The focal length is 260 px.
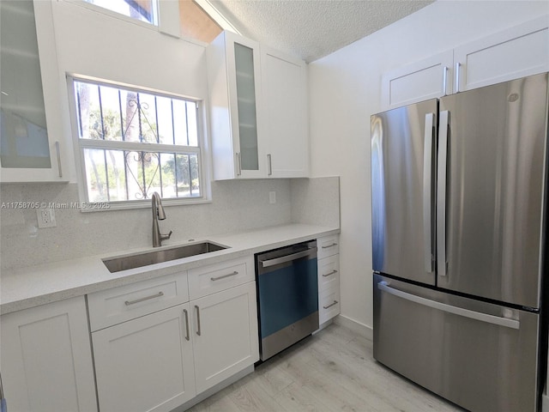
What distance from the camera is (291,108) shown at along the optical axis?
2.42 meters

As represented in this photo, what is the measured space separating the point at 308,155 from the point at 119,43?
1712 millimetres

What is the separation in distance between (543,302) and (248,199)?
2062 mm

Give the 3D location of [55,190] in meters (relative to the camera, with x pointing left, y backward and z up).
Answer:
(1.32, -1.58, 0.09)

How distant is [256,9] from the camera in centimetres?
216

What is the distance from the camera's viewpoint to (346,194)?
2340 millimetres

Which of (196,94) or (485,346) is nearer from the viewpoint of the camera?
(485,346)

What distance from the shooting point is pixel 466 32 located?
1.61m

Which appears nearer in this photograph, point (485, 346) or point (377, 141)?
point (485, 346)

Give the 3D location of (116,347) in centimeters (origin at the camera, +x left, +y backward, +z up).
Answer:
(77, -129, -69)

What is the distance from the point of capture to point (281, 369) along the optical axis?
193cm

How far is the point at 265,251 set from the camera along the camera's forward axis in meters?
1.87

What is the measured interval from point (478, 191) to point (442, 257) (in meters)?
0.40

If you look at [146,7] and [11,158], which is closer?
[11,158]

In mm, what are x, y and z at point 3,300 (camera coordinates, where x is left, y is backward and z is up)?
(1063, -1030, -371)

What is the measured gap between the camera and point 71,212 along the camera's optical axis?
5.40ft

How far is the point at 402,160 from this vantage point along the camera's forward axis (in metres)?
1.63

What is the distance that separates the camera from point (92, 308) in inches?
47.9

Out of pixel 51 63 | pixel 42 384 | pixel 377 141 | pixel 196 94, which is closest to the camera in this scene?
pixel 42 384

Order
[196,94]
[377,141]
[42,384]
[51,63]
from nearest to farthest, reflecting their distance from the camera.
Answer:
[42,384]
[51,63]
[377,141]
[196,94]

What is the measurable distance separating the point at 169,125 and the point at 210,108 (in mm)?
364

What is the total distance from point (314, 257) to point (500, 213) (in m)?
1.26

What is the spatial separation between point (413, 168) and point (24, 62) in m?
2.13
